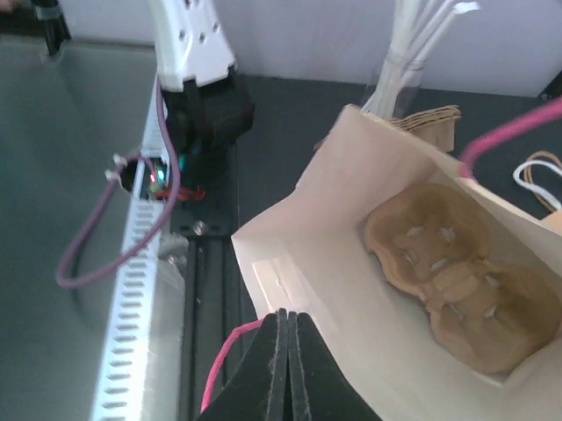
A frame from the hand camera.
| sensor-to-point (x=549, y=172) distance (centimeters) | 56.7 |
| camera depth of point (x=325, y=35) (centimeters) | 63.1 |
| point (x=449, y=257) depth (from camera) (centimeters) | 35.7 |
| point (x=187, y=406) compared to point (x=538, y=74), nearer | point (x=187, y=406) |
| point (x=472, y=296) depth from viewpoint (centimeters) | 33.3 |
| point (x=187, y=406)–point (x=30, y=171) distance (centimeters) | 34.2 |
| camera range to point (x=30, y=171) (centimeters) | 42.4 |
